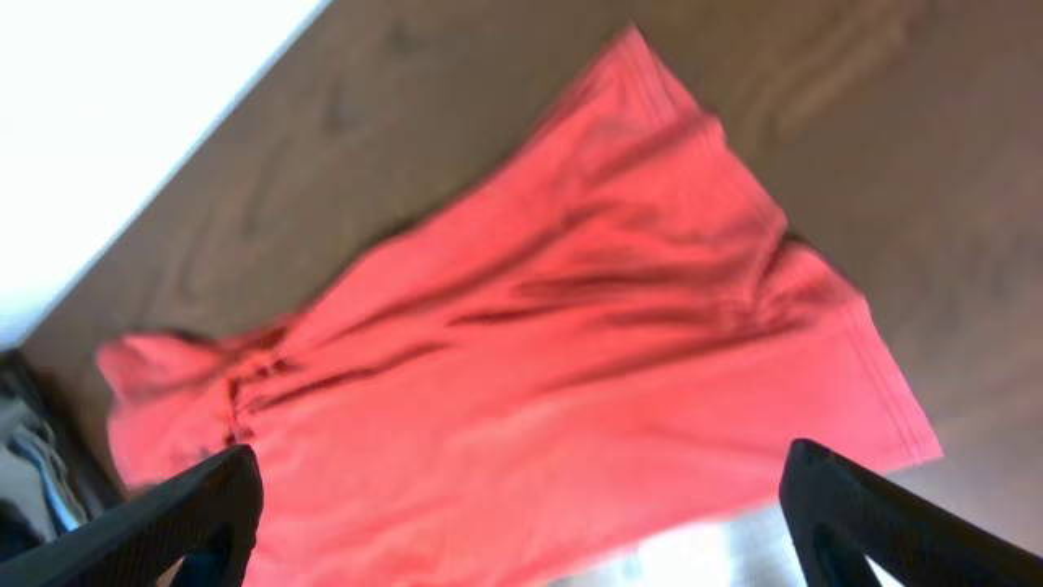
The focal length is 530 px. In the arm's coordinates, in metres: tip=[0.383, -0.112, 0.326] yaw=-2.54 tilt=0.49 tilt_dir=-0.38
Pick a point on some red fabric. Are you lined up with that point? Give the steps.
Red fabric: pixel (541, 390)
Where the gripper would land: (638, 324)
Gap right in the image ≈ -0.078 m
Gap up in the image ≈ -0.059 m
Image right, in the arm's axes = (cos(yaw), sin(yaw)) = (cos(-2.54), sin(-2.54)) = (-0.824, -0.566)
Image up, in the arm's axes = (-sin(yaw), cos(yaw)) = (0.566, -0.824)
Move = gap right * image right + gap up * image up = -0.078 * (-0.824, -0.566) + (-0.059) * (0.566, -0.824) = (0.031, 0.093) m
Target = tip + move = (0.383, -0.112) + (0.031, 0.093) = (0.414, -0.019) m
Distance to move = sqrt(0.031^2 + 0.093^2) = 0.098 m
Lined up (within 0.02 m)? 0.098 >= 0.02, so no
